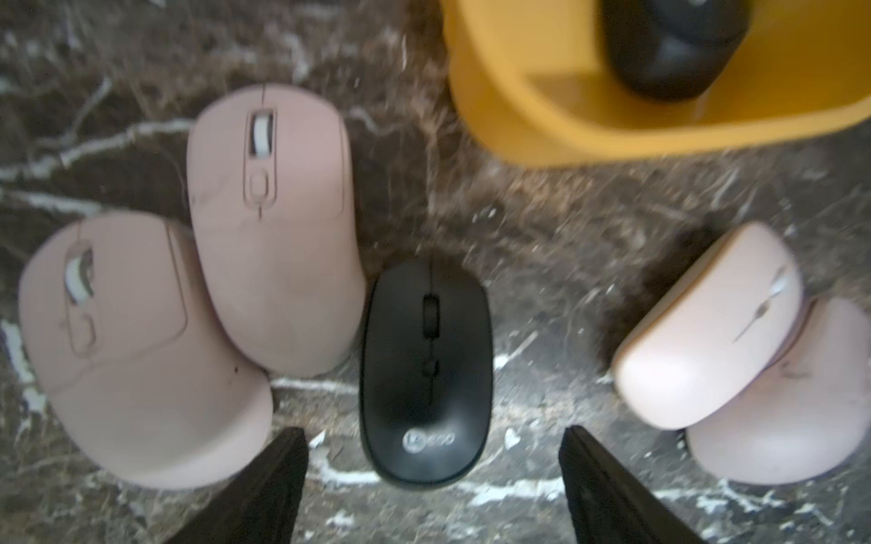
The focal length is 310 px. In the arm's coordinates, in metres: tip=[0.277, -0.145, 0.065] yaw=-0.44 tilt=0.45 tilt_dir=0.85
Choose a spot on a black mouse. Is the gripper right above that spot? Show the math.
Black mouse: at (428, 338)
Where the gripper would land: (422, 404)
Error right in the image ≈ 0.002 m
Error up in the image ≈ 0.023 m
Image right, in the arm's axes = (cos(yaw), sin(yaw)) = (cos(-0.44), sin(-0.44)) = (0.905, -0.426)
Image up, in the arm's axes = (-sin(yaw), cos(yaw)) = (0.426, 0.905)
Move = error right × image right + error up × image up = 0.002 × (0.905, -0.426) + 0.023 × (0.426, 0.905) = (0.012, 0.020) m
Target = tip + move = (0.277, -0.145) + (0.012, 0.020) = (0.289, -0.125) m
Length of the move = √(0.012² + 0.020²) = 0.023 m
Lined up (within 0.02 m)? 0.023 ≥ 0.02, so no
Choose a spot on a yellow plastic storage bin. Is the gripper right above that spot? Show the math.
Yellow plastic storage bin: at (542, 103)
Where the gripper would land: (422, 404)
Error right in the image ≈ 0.028 m
Error up in the image ≈ 0.093 m
Image right, in the arm's axes = (cos(yaw), sin(yaw)) = (cos(-0.44), sin(-0.44)) = (0.905, -0.426)
Image up, in the arm's axes = (-sin(yaw), cos(yaw)) = (0.426, 0.905)
Move = error right × image right + error up × image up = 0.028 × (0.905, -0.426) + 0.093 × (0.426, 0.905) = (0.065, 0.072) m
Target = tip + move = (0.277, -0.145) + (0.065, 0.072) = (0.342, -0.073) m
Length of the move = √(0.065² + 0.072²) = 0.097 m
Lined up (within 0.02 m)? 0.097 ≥ 0.02, so no
